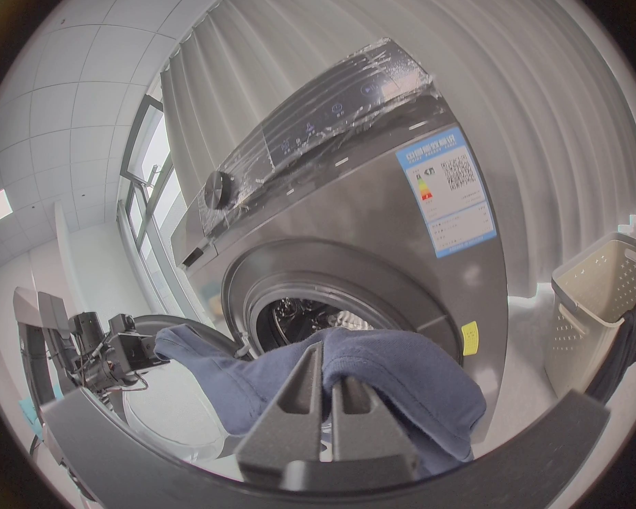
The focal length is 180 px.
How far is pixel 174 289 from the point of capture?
2.217 m

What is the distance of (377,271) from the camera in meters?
0.196

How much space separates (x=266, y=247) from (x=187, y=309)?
291.5cm

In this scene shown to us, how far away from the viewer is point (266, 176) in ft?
0.639

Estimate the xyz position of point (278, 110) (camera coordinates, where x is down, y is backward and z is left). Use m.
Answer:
(-0.172, -0.173, 0.048)

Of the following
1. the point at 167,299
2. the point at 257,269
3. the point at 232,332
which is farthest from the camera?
the point at 167,299

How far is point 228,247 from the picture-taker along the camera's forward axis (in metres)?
0.277

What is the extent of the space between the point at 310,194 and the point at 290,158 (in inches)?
1.78

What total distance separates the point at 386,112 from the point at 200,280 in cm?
45.0

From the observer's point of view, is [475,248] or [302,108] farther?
[302,108]

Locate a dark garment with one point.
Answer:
(626, 345)

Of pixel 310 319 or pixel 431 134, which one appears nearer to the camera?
pixel 431 134

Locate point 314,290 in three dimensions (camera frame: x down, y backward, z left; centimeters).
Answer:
(4.9, -23.8, 0.5)

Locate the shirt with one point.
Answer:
[403,372]

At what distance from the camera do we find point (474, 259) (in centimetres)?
14.0

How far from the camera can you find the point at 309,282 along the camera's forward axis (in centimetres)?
24.4

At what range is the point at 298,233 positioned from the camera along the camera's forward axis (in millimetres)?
214

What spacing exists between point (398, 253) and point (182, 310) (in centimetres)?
314.5

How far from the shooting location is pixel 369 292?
0.700 feet
